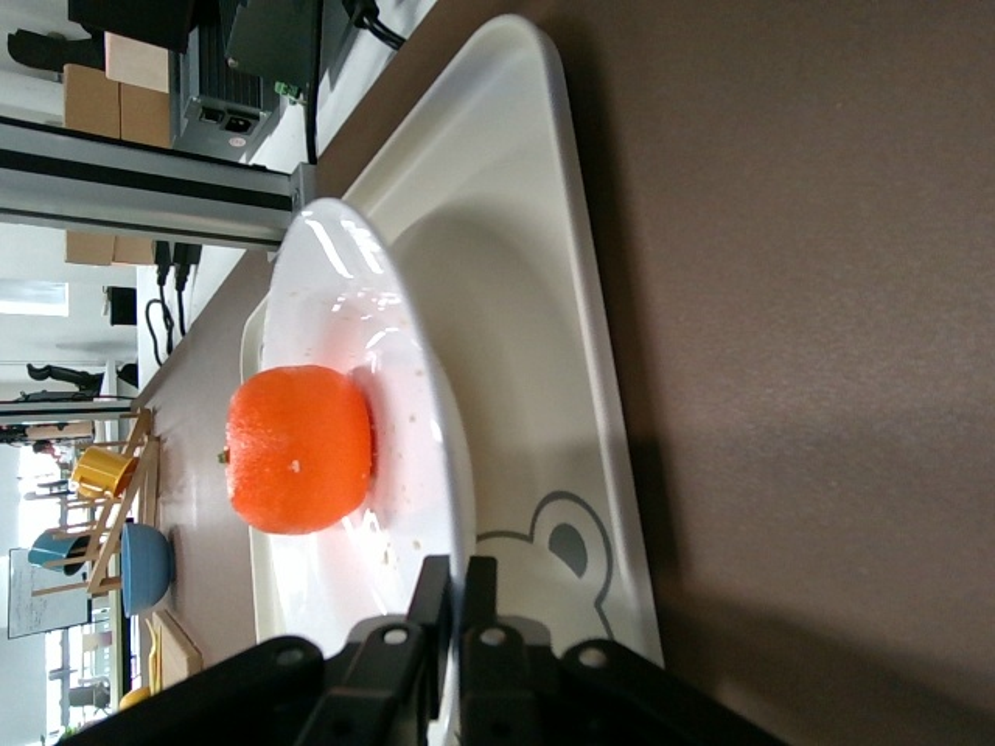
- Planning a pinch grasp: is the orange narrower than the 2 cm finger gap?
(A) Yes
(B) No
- B
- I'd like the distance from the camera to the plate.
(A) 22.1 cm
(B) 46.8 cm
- A
